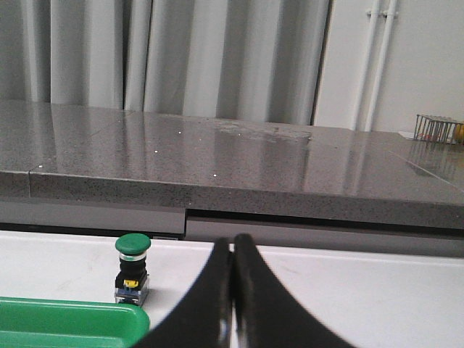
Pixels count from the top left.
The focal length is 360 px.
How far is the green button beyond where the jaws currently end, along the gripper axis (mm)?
Around 243 mm

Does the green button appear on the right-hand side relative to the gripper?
No

